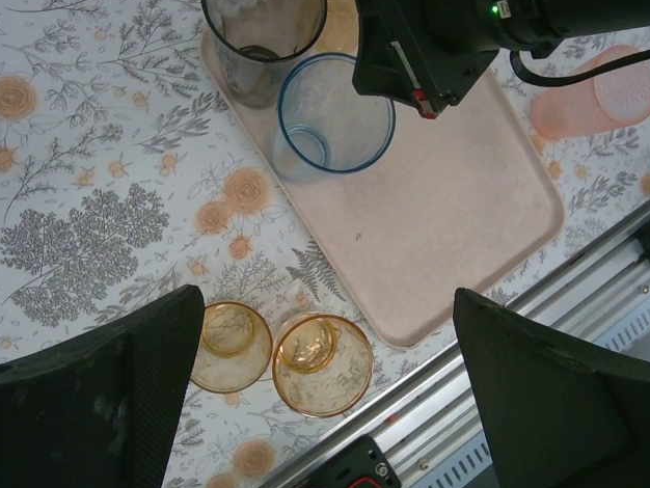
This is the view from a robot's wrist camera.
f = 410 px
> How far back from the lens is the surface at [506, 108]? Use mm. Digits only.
460
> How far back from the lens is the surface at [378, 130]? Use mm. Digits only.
303
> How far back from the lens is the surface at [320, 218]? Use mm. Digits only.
415
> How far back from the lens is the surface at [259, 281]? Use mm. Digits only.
404
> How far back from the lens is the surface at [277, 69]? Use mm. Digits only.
281
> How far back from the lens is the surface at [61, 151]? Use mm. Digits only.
366
